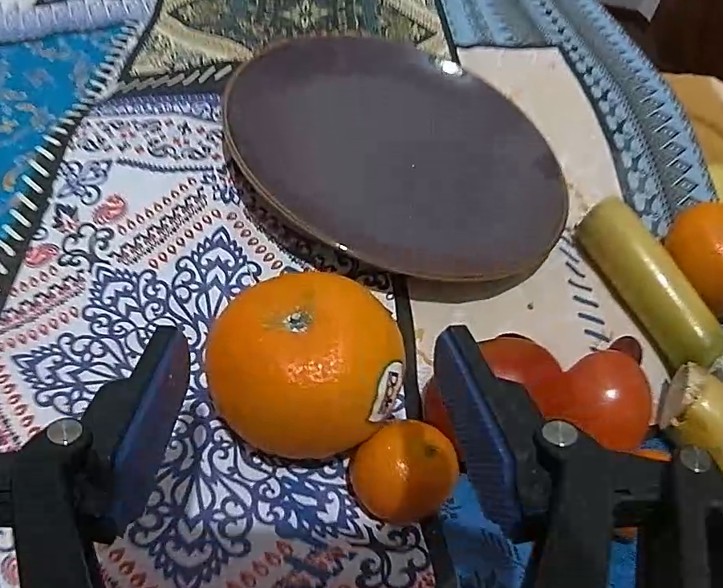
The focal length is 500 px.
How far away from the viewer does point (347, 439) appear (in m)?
0.144

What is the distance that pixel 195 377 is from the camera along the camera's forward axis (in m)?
0.172

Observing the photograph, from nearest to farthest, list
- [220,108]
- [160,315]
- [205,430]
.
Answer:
[205,430]
[160,315]
[220,108]

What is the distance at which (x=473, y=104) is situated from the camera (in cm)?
29.5

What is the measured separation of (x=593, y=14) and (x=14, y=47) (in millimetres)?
528

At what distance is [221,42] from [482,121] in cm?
17.8

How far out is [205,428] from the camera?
159 mm

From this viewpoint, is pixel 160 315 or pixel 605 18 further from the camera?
pixel 605 18

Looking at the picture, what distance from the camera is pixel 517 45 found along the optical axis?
14.00 inches

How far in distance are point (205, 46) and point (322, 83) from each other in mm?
89

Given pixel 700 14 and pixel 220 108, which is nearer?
pixel 220 108

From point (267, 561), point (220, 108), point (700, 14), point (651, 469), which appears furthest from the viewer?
point (700, 14)

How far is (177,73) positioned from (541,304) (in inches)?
9.71

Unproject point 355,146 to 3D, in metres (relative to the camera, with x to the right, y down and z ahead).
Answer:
(-0.002, -0.078, 0.255)

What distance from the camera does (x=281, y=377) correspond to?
138 millimetres

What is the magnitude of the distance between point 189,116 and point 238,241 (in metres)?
0.085

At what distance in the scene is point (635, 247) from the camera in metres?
0.230

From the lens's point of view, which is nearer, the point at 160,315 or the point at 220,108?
the point at 160,315

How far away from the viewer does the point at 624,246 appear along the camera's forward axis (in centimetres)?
23.2

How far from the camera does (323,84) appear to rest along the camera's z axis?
271 mm

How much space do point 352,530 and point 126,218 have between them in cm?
16.1

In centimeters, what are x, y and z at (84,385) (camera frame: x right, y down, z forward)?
(-9.8, 3.7, 15.7)

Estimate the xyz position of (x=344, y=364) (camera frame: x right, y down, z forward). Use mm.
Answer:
(-5, 20, 140)
